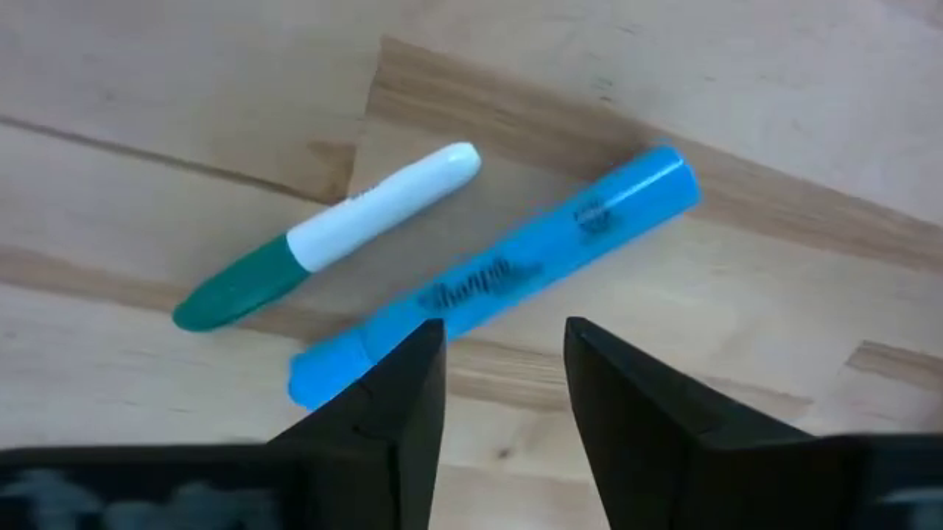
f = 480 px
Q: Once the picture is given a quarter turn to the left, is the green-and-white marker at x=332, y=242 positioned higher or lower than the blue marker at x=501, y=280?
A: lower
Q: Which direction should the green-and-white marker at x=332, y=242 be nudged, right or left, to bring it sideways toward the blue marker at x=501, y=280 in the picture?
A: right
